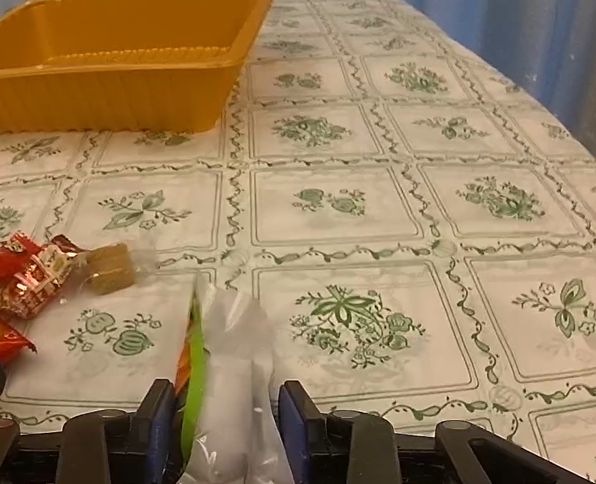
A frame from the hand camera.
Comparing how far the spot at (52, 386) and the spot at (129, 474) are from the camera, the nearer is the spot at (129, 474).
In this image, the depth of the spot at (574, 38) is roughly 92 cm.
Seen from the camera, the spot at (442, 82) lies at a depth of 41 cm.
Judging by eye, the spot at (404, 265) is 23 cm from the camera.
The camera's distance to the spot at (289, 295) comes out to 22 cm.
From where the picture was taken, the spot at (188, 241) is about 24 cm away.
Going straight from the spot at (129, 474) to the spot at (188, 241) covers 17 cm.
